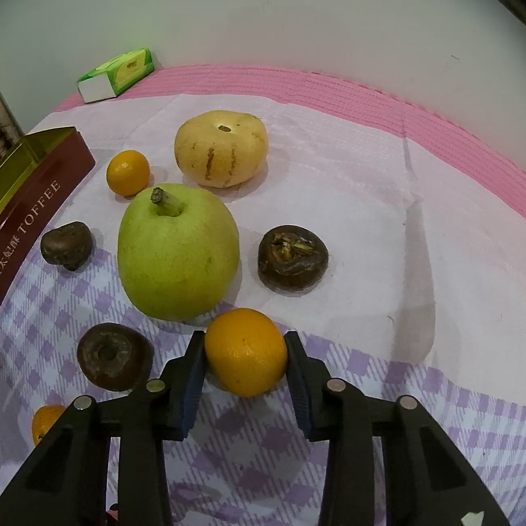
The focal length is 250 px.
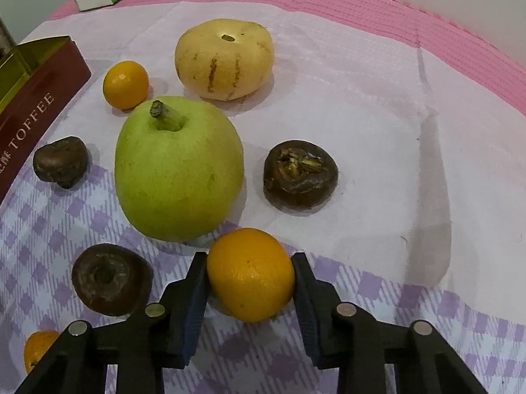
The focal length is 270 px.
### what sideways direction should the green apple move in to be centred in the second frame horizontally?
right

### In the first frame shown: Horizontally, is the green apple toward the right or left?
left

